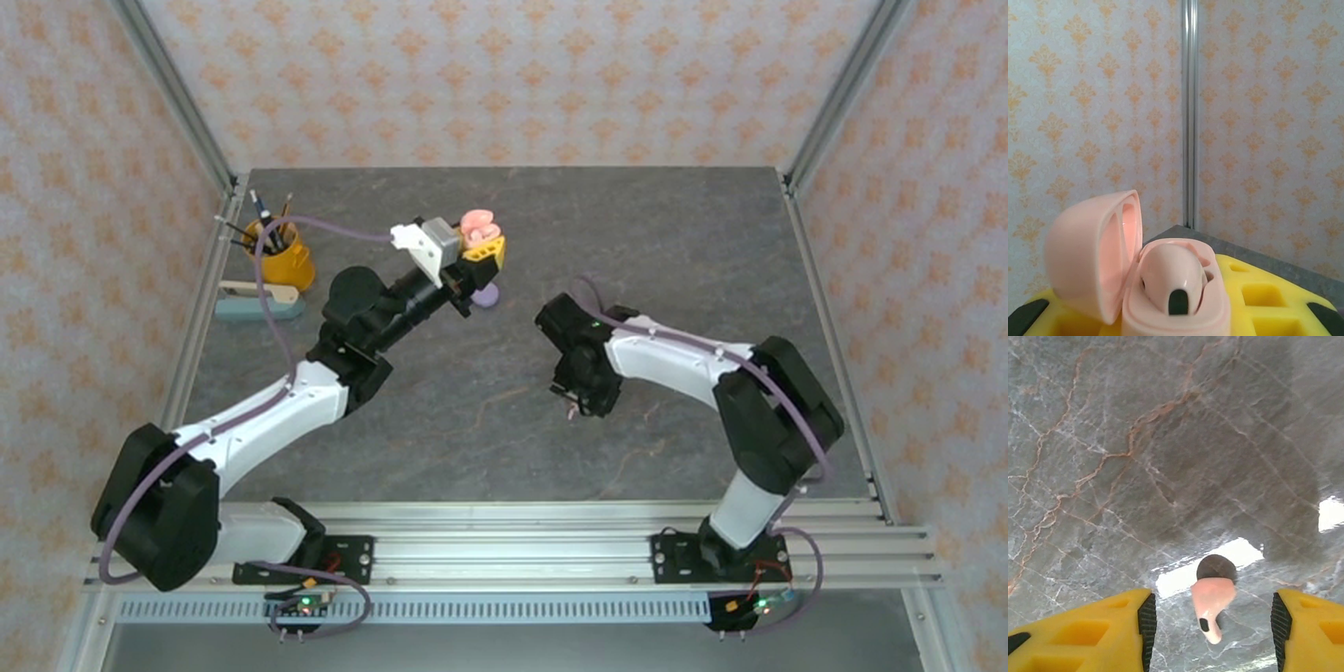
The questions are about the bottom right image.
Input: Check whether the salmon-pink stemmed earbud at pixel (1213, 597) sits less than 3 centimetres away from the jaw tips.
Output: yes
